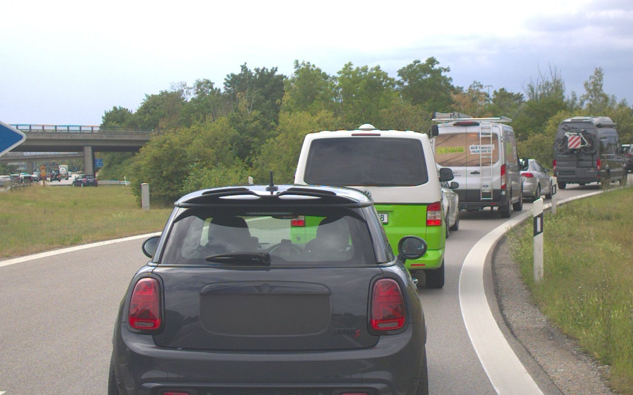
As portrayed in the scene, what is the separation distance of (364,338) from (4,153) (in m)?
27.4

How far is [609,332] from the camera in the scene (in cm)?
1116

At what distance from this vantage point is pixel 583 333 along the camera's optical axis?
467 inches

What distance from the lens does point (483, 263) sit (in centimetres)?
1965

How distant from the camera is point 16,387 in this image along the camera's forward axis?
29.5 feet

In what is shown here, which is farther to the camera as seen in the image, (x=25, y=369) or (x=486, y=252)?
(x=486, y=252)

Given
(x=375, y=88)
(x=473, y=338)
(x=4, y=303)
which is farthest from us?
(x=375, y=88)

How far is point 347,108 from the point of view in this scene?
76983mm

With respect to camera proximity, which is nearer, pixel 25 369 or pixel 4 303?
pixel 25 369

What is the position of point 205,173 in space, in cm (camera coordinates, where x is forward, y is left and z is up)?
(6002, 512, 108)

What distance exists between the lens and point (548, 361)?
10790mm

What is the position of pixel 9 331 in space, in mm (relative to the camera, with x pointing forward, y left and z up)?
(12118, 2856, -1236)

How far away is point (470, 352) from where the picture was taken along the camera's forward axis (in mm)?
10825

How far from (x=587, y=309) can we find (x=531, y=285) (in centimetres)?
448

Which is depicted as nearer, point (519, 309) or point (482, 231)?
point (519, 309)

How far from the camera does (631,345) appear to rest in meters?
10.6

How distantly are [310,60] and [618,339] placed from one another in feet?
223

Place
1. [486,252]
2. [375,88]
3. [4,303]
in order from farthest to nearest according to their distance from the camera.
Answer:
[375,88], [486,252], [4,303]

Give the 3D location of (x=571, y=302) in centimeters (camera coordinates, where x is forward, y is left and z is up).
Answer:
(1376, -268, -110)

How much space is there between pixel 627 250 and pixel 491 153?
32.2 feet

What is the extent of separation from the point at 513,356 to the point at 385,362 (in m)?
4.03

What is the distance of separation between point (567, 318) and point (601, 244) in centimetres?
1031

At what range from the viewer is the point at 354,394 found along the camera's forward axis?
261 inches
